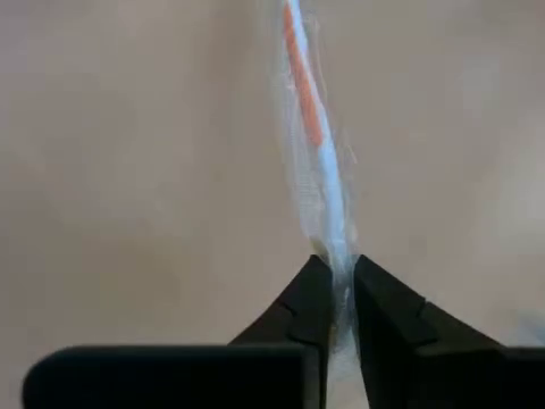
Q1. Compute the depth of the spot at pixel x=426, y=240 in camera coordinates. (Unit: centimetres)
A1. 22.2 cm

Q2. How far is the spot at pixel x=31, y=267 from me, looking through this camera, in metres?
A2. 0.136 m

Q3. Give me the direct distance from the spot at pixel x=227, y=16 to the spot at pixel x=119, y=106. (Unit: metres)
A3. 0.067 m

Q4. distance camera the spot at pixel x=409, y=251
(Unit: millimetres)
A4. 215 mm

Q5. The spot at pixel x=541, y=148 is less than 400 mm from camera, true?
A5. yes

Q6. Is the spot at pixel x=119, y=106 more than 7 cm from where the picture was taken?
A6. yes

